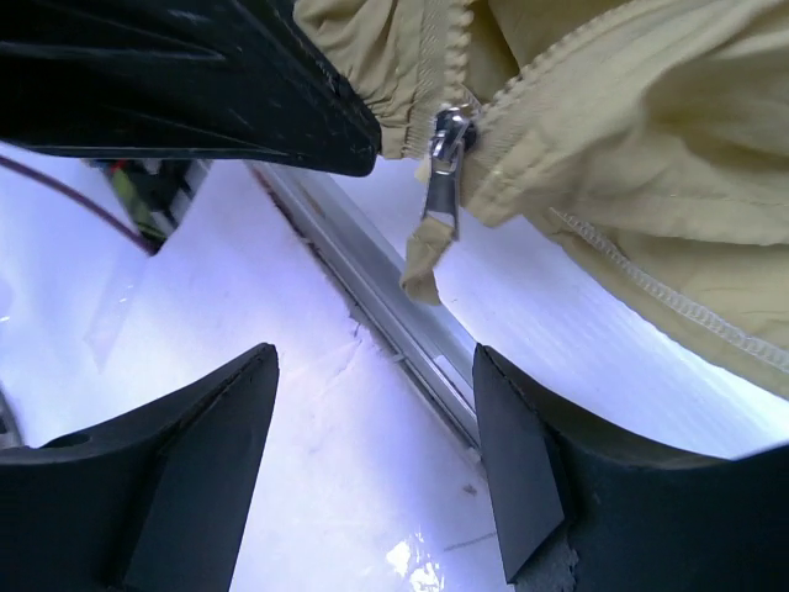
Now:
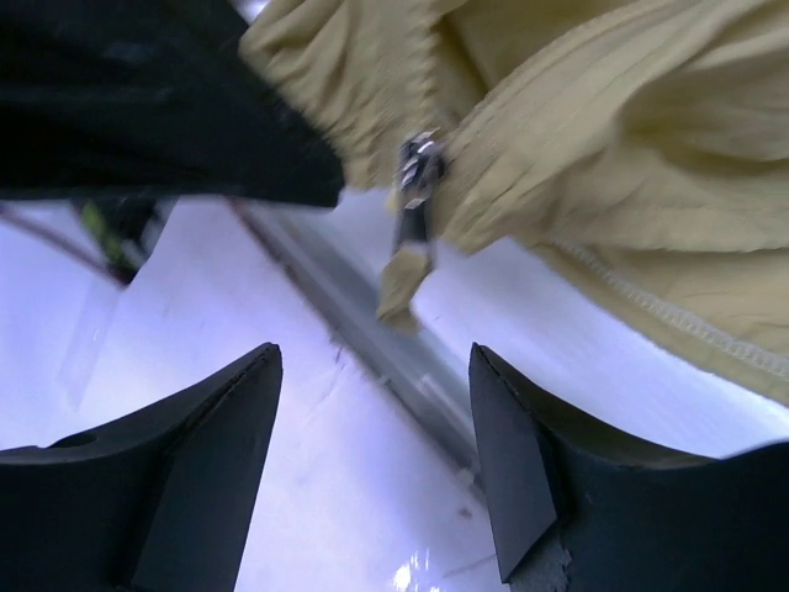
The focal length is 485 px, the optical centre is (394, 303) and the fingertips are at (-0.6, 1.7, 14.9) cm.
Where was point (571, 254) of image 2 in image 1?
[591, 243]
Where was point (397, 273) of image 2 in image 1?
[423, 240]
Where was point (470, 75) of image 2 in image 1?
[500, 54]
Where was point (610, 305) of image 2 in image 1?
[625, 294]
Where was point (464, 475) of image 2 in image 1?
[471, 453]
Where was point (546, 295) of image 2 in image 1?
[562, 280]
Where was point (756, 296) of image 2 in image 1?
[772, 293]
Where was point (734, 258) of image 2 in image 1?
[752, 252]
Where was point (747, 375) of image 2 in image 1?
[758, 372]
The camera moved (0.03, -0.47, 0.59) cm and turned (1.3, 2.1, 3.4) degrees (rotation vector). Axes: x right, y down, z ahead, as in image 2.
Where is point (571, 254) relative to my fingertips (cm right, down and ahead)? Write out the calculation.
Same point in image 1: (591, 243)
Lens distortion: small
With the camera's turn undone = (591, 243) rotated by (-1.3, -2.1, -3.4) degrees = (567, 244)
Shift in y = 244 − 254 = -10 px
Pixels from centre = 244 − 303 = -59 px
Depth = (focal length × move down − pixels from centre × move ahead) / shift = (485 × (-0.47) − (-59) × 0.59) / (-10) = (-227.95 − (-34.81)) / (-10) = -193.14 / (-10) = 19.3 cm
Right of the camera = (x − centre x) × depth / focal length = (571 − 394) × 19.3 / 485 = 7.0 cm
Down from the camera = (y − centre y) × depth / focal length = (254 − 303) × 19.3 / 485 = -1.9 cm
Offset = (right, down, depth) − fingertips = (7.0, -1.9, 19.3) − (-0.6, 1.7, 14.9) = (7.6, -3.6, 4.4) cm
Would the fingertips close on that exact spot? no
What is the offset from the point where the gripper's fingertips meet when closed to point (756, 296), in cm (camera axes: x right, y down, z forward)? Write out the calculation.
Same point in image 1: (772, 293)
Lens distortion: small
With the camera's turn undone = (772, 293) rotated by (-1.3, -2.1, -3.4) degrees = (743, 283)
Shift in x = 743 − 756 = -13 px
Pixels from centre = 743 − 394 = 349 px
Depth = (focal length × move right − pixels from centre × move ahead) / shift = (485 × 0.03 − 349 × 0.59) / (-13) = (14.55 − 205.91) / (-13) = -191.36 / (-13) = 14.7 cm
Right of the camera ≈ 11.1 cm
Down from the camera ≈ -0.2 cm
Offset = (right, down, depth) − fingertips = (11.1, -0.2, 14.7) − (-0.6, 1.7, 14.9) = (11.7, -1.9, -0.2) cm
Would the fingertips close on that exact spot? no
